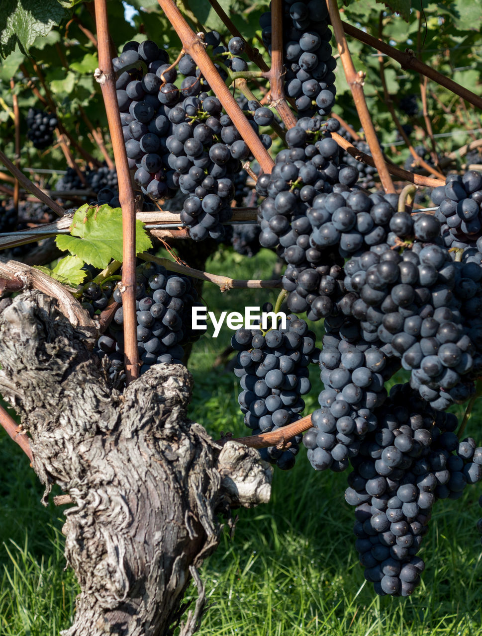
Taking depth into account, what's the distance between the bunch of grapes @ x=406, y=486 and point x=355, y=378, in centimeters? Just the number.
11.5

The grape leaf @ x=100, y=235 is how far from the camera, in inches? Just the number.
28.8

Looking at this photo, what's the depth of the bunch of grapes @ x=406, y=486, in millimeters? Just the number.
698

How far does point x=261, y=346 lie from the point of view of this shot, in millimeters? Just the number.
732

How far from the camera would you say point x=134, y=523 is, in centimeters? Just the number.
59.8

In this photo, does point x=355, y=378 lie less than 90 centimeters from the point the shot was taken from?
yep

